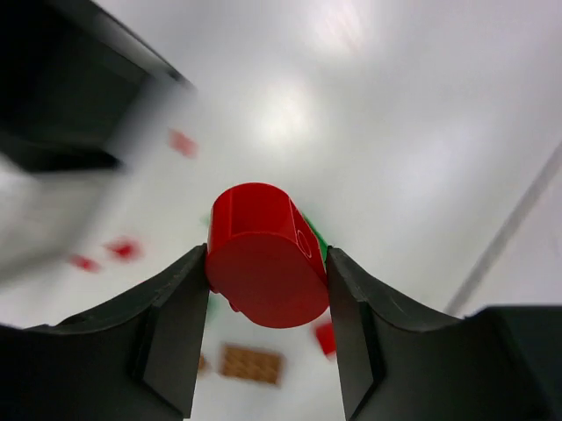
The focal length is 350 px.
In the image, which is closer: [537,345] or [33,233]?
[537,345]

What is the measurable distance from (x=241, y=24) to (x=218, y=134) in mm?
100

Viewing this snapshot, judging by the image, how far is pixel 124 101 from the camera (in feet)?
0.906

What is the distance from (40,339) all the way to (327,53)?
31.5 cm

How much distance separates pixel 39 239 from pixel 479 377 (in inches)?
15.03

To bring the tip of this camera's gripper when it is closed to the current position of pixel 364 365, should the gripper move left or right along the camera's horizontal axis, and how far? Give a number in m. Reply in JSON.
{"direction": "right", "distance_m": 0.026}

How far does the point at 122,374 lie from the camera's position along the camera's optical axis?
0.216ft

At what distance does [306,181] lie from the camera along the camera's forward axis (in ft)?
1.066

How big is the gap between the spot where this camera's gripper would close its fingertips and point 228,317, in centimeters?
22.0

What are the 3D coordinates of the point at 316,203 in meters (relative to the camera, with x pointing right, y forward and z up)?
(0.031, 0.328, 0.007)

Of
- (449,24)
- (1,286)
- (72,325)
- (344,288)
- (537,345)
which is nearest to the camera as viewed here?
(537,345)

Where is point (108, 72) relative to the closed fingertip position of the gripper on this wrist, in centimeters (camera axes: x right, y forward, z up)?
(-11.1, 7.9, 11.1)

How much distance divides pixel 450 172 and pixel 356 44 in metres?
0.146

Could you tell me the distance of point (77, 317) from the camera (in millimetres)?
74

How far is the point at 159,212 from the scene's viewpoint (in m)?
0.330

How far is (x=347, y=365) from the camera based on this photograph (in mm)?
104

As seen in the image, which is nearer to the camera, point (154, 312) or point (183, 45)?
point (154, 312)

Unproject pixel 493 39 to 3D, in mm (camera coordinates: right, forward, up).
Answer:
(187, 306, 154)

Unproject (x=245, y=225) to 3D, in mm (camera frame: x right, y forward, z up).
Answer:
(-14, 127, -6)

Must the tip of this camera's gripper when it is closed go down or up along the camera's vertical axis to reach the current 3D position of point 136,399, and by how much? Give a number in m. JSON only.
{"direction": "down", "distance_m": 0.022}

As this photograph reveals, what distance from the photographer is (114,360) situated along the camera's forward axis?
2.47 inches

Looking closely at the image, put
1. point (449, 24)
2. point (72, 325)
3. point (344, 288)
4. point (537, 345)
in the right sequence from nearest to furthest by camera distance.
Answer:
point (537, 345) < point (72, 325) < point (344, 288) < point (449, 24)

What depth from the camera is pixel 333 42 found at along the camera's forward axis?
307 mm

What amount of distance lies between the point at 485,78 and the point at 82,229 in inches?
15.94

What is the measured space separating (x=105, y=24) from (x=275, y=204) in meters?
0.154

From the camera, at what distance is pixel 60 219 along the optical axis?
0.316m

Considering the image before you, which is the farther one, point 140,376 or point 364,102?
point 364,102
